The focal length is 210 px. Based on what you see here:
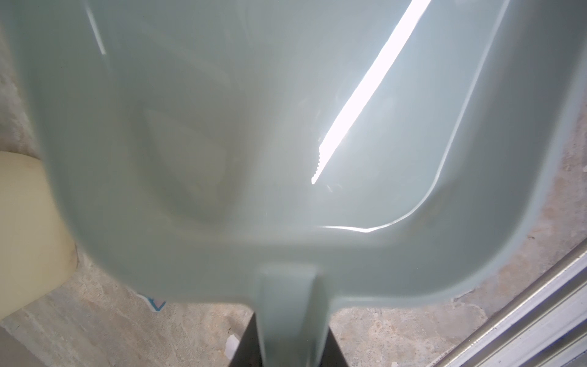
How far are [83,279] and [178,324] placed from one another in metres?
0.171

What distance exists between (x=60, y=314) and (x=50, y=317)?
0.101 feet

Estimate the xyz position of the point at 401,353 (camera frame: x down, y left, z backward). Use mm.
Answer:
(149, -119, -207)

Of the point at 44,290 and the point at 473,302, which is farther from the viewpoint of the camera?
the point at 44,290

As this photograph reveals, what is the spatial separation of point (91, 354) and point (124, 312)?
0.451 ft

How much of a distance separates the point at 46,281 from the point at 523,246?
516 mm

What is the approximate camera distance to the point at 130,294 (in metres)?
0.290

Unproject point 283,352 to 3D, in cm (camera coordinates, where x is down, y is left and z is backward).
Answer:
(5.3, 0.0, -7.3)

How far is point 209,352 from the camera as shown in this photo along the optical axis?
10.81 inches

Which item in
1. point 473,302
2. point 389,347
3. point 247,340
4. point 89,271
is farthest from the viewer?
point 89,271

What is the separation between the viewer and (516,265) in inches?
6.56

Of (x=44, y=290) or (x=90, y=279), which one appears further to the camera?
(x=90, y=279)

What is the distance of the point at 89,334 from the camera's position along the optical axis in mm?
337

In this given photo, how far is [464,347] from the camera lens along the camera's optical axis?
19.0cm

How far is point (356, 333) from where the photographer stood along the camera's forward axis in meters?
0.215

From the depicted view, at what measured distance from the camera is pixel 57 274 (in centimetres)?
27.9

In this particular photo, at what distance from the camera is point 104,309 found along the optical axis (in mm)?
312

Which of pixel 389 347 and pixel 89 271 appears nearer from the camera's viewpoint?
pixel 389 347

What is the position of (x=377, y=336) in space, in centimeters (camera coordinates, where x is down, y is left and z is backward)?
(13.5, -9.5, -21.0)

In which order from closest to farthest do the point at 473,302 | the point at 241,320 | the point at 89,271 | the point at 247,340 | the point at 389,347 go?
the point at 247,340, the point at 473,302, the point at 389,347, the point at 241,320, the point at 89,271

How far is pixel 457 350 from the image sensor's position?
7.57 inches

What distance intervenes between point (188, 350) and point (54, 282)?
203 mm

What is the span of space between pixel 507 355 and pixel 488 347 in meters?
0.015
